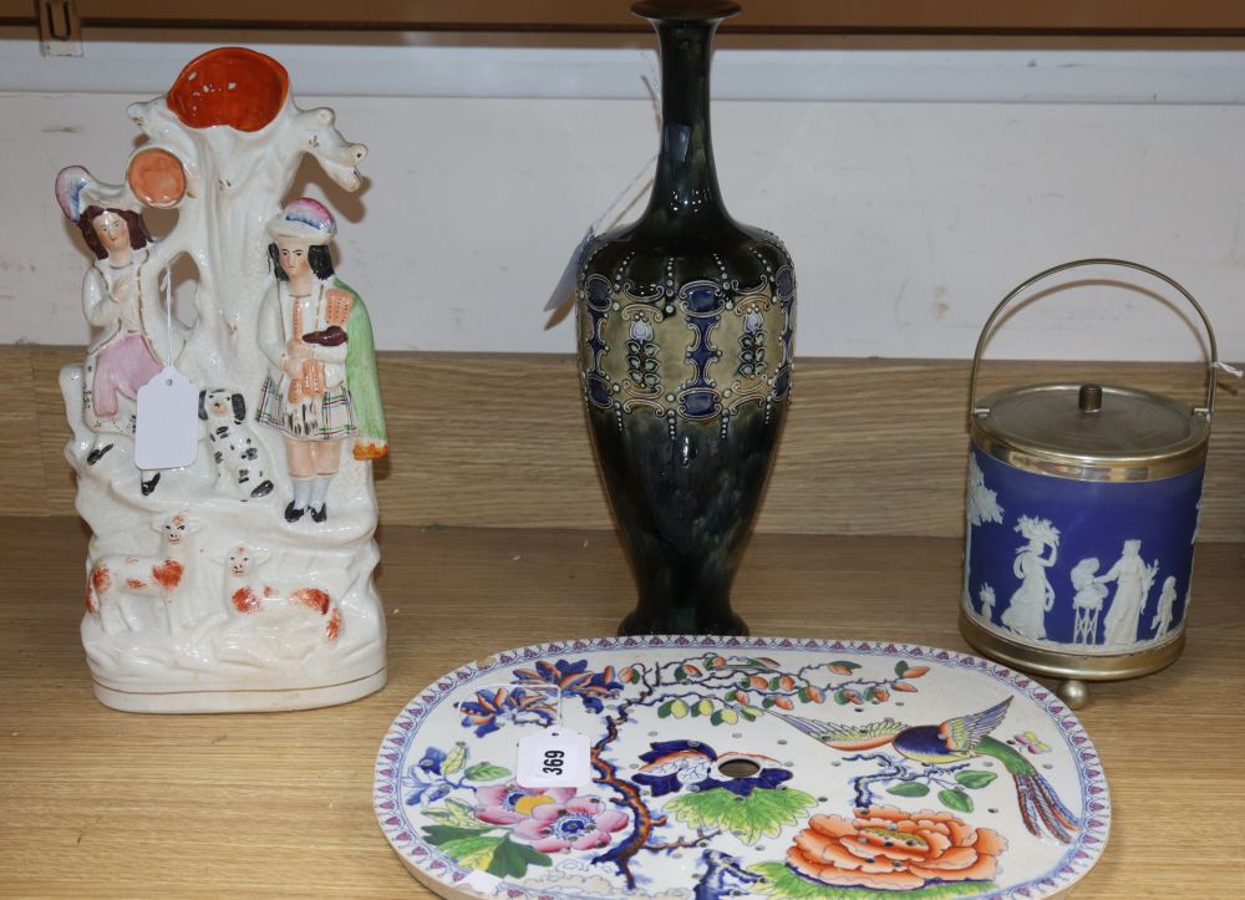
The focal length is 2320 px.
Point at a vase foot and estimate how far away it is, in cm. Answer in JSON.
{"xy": [682, 625], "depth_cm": 123.4}
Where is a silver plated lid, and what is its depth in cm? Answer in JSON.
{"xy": [1092, 432], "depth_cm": 116.1}
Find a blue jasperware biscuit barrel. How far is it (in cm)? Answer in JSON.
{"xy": [1083, 524], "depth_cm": 114.9}
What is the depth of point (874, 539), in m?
1.352
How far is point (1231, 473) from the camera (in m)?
1.328
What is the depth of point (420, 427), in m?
1.341
